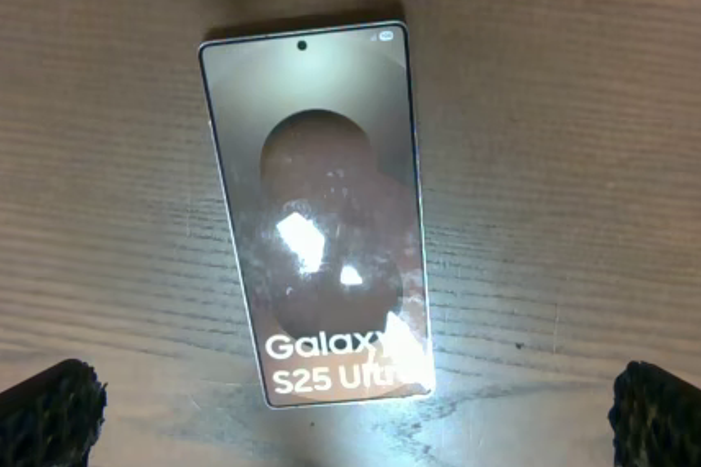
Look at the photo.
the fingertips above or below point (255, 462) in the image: above
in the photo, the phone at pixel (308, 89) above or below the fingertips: above
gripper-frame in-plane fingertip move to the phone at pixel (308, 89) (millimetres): left by 19 and up by 24
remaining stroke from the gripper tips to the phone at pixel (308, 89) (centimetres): 13
